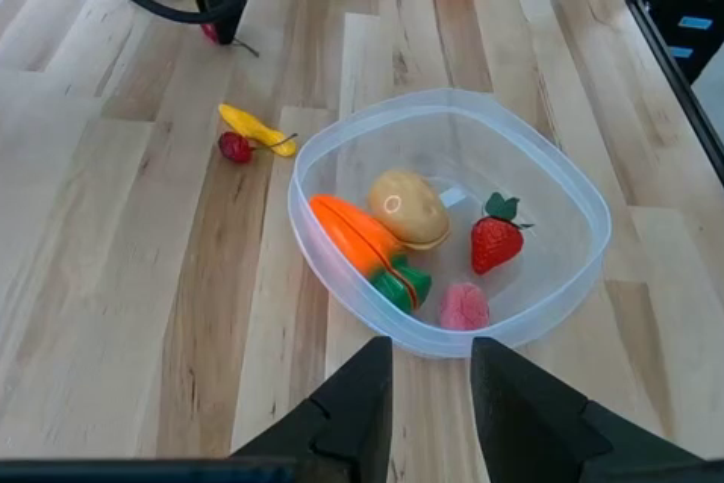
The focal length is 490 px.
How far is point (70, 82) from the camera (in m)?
0.366
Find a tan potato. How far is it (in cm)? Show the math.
Position in the image: (408, 206)
Opposite edges: (377, 178), (445, 238)
Apparent size = sqrt((445 - 377)^2 + (238 - 178)^2) = 91 px
Real size: about 5.6 cm
Depth = focal length * real size / apparent size = 490 * 5.6 / 91 = 30.2 cm
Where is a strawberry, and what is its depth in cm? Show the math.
Position in the image: (494, 236)
Opposite edges: (479, 273), (517, 198)
Apparent size = sqrt((517 - 479)^2 + (273 - 198)^2) = 84 px
Real size: about 5.5 cm
Depth = focal length * real size / apparent size = 490 * 5.5 / 84 = 32.1 cm
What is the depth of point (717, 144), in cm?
42.6
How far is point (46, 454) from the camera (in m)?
0.230
